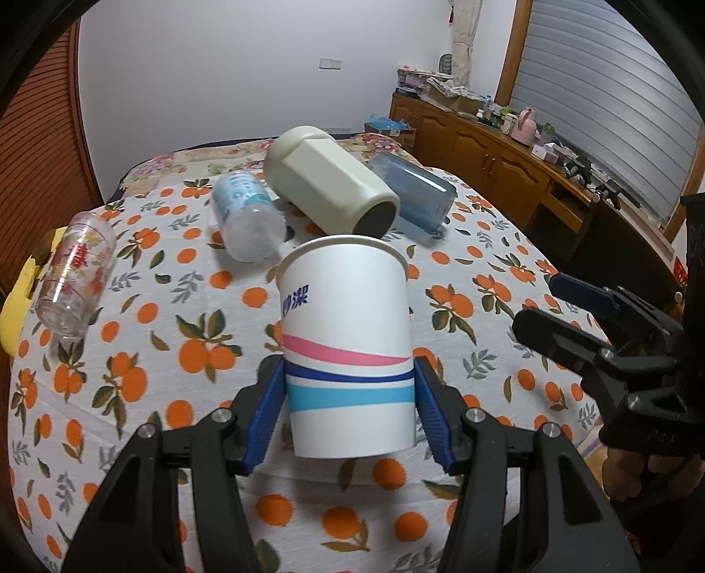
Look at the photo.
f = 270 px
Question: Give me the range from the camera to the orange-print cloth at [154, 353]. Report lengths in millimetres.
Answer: 155 millimeters

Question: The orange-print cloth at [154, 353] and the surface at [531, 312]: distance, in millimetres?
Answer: 231 millimeters

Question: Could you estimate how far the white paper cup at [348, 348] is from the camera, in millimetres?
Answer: 94 millimeters

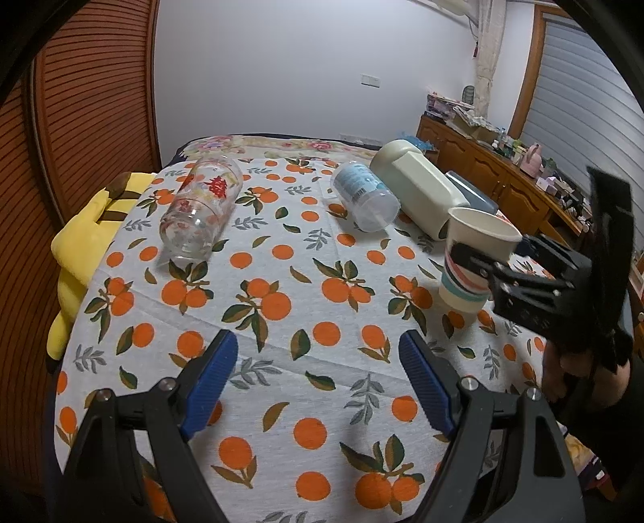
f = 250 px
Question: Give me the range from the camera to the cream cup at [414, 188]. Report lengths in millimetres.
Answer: 276 millimeters

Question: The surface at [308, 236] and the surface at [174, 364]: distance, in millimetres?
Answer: 179 millimeters

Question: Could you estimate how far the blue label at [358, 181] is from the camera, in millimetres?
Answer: 264 millimeters

